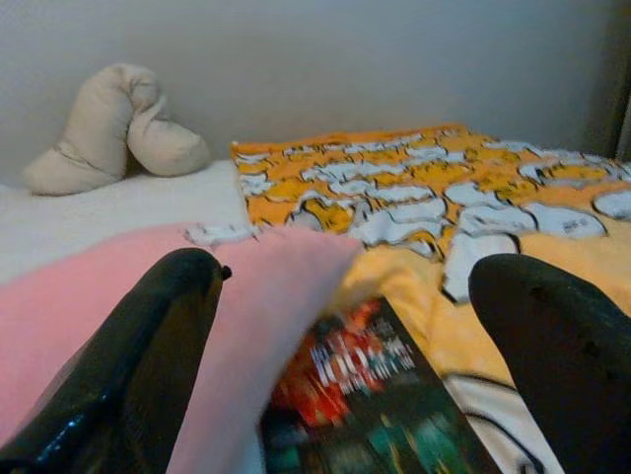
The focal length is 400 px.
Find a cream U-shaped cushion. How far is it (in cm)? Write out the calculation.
Pixel: (121, 101)
Opposite edges: (100, 71), (119, 179)
Size in the image = sqrt((119 - 100)^2 + (179 - 71)^2) = 110 px
True size ≈ 27.7 cm
Distance from the camera = focal length * true size / size in the image = 400 * 27.7 / 110 = 100.7 cm
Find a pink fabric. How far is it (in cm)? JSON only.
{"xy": [288, 272], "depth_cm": 30.9}
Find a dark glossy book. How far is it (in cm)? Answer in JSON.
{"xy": [360, 404], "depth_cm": 30.4}
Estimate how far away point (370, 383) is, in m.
0.318
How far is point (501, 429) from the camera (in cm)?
27.2
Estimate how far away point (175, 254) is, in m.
0.097
